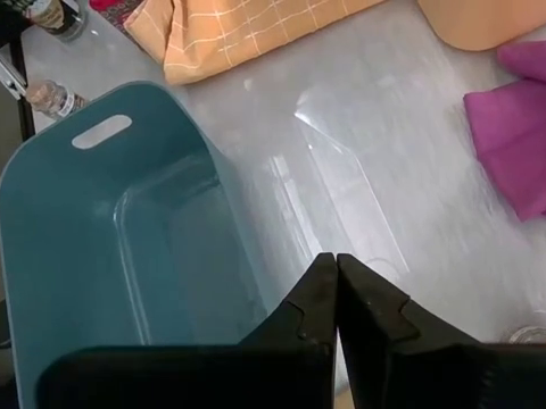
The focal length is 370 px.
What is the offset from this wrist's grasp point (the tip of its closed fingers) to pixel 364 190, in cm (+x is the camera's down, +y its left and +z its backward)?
(-3.3, -6.9, -24.0)

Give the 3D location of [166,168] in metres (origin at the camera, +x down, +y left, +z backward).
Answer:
(-0.040, 0.118, -0.424)

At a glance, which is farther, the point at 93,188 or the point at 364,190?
the point at 93,188

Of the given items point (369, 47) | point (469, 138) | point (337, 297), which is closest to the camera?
point (337, 297)

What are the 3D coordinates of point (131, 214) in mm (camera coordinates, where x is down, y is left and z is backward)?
(11, 161, -434)

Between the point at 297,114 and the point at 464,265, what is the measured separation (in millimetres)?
221

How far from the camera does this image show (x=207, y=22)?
0.44 m

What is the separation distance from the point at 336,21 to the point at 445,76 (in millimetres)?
131

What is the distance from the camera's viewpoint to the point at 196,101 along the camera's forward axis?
1.449 ft

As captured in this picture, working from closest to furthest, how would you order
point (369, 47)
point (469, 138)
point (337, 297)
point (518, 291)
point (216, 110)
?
point (337, 297), point (518, 291), point (469, 138), point (369, 47), point (216, 110)

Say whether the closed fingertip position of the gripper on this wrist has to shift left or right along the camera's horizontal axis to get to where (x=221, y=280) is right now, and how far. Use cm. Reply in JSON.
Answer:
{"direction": "left", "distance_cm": 7.1}

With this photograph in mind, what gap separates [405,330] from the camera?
60 mm

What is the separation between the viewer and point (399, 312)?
6.6 cm

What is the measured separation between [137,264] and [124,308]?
49mm

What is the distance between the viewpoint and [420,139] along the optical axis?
1.112 feet

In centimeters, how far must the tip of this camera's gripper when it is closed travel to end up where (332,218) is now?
24.9

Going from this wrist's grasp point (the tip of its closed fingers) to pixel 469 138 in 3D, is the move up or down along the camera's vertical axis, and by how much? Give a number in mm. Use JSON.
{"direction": "up", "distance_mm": 80}

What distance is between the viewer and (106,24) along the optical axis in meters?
0.52

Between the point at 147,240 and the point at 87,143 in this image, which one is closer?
the point at 87,143

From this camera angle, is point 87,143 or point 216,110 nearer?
point 87,143

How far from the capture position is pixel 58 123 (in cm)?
33.2

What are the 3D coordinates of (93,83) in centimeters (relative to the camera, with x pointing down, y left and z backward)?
(-16.0, 23.6, -50.5)

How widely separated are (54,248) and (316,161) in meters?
0.26

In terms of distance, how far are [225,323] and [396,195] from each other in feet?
0.68

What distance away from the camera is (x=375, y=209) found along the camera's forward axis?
0.34 metres

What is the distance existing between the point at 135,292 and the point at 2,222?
13.9cm

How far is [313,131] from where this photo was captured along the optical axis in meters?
0.38
